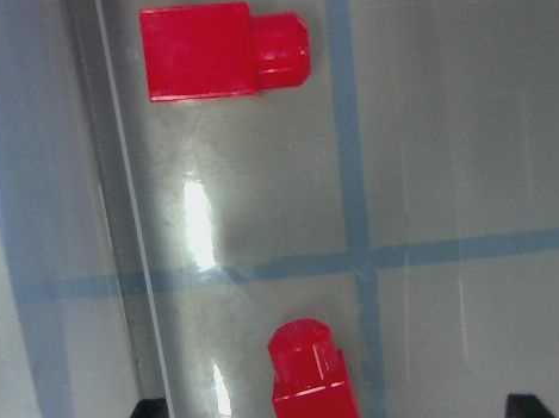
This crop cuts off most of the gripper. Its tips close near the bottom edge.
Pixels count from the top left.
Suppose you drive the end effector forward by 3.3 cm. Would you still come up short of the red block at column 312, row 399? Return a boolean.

true

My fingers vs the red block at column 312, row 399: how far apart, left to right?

left 0.4 cm

